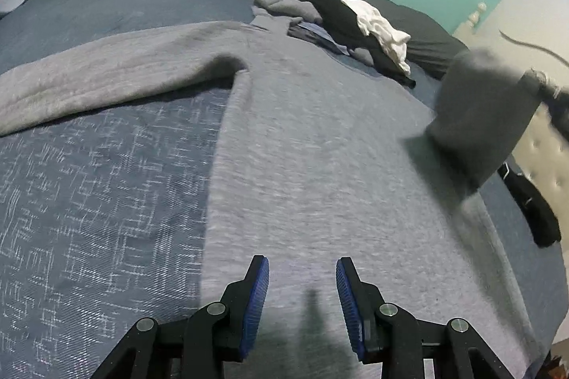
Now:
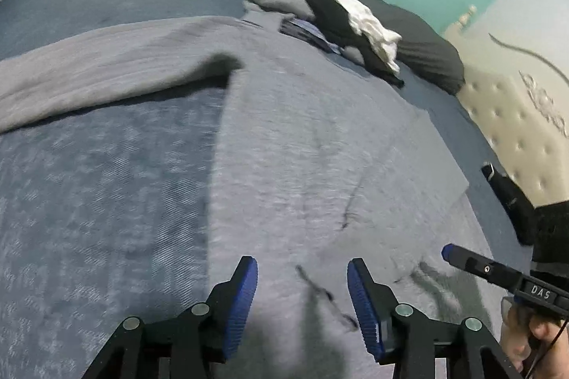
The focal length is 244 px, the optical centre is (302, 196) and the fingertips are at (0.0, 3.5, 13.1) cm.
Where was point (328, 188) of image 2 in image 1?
[329, 182]
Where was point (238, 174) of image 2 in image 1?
[238, 168]
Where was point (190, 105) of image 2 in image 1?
[195, 105]
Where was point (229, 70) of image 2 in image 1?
[234, 71]
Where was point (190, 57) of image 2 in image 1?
[196, 60]
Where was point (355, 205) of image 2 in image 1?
[358, 200]
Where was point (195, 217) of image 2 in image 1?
[196, 208]
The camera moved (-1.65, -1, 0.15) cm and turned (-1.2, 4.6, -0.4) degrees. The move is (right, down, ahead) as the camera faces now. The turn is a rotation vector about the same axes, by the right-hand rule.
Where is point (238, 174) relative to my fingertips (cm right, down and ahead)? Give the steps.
Match in image 1: (238, 168)
Lens distortion: small
With the camera's turn undone = (238, 168) rotated by (1.2, -4.6, 0.4) degrees = (217, 162)
Shift in x = 217 - 238 = -21 px
Pixels from centre = 217 - 302 = -85 px
Depth = (focal length × move right - pixels from centre × move ahead) / shift = (244 × (-1.65) - (-85) × 0.15) / (-21) = (-402.6 - (-12.75)) / (-21) = -389.85 / (-21) = 18.6 cm
Right of the camera = (x - centre x) × depth / focal length = (238 - 302) × 18.6 / 244 = -4.9 cm
Down from the camera = (y - centre y) × depth / focal length = (174 - 196) × 18.6 / 244 = -1.7 cm
From the fingertips = (right, down, depth) - fingertips = (-4.9, -1.7, 18.6) - (0.0, 3.5, 13.1) = (-4.9, -5.2, 5.5) cm
Between the fingers? no
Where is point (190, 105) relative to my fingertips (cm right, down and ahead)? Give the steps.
Match in image 1: (195, 105)
Lens distortion: large, but it mostly cancels out here
With the camera's turn undone = (195, 105) rotated by (1.2, -4.6, 0.4) degrees = (170, 94)
Shift in x = 170 - 190 = -20 px
Pixels from centre = 170 - 302 = -132 px
Depth = (focal length × move right - pixels from centre × move ahead) / shift = (244 × (-1.65) - (-132) × 0.15) / (-20) = (-402.6 - (-19.8)) / (-20) = -382.8 / (-20) = 19.1 cm
Right of the camera ≈ -10.0 cm
Down from the camera ≈ -8.1 cm
From the fingertips = (right, down, depth) - fingertips = (-10.0, -8.1, 19.1) - (0.0, 3.5, 13.1) = (-10.0, -11.6, 6.0) cm
Between the fingers? no
